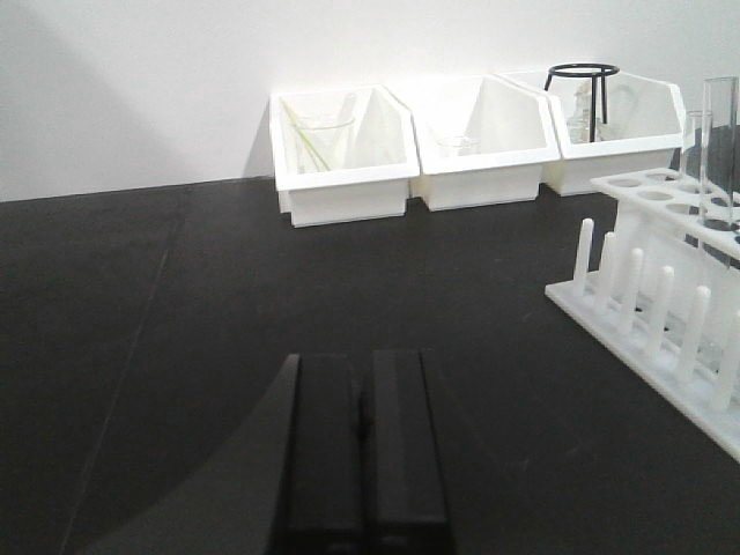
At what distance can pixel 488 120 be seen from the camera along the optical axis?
31.96 inches

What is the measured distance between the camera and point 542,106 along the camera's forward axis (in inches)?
25.99

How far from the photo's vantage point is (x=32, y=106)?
2.498ft

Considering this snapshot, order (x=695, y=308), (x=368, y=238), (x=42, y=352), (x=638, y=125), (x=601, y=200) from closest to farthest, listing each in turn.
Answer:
1. (x=695, y=308)
2. (x=42, y=352)
3. (x=368, y=238)
4. (x=601, y=200)
5. (x=638, y=125)

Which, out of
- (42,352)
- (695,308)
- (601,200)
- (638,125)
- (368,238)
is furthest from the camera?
(638,125)

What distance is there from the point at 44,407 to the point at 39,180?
0.507m

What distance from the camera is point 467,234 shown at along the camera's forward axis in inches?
24.14

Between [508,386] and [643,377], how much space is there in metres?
0.090

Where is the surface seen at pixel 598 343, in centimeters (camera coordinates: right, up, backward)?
(17.8, -6.7, -42.5)

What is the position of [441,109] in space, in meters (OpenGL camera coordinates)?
(0.122, 0.211, -0.835)

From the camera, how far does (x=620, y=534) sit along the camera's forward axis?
0.935 ft

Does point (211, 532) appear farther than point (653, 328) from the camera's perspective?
No

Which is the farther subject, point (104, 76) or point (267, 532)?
point (104, 76)

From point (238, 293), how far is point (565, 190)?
1.349ft

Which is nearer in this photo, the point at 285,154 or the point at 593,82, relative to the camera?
the point at 285,154

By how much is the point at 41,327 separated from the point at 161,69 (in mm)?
411

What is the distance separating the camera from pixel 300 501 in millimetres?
79

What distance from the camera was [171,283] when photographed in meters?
0.553

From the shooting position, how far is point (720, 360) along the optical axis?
14.35 inches

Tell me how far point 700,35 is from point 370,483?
990 mm

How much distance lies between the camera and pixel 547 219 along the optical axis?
0.636m

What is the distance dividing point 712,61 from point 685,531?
822 millimetres

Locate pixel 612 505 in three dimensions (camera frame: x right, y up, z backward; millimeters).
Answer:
(133, -132, -300)
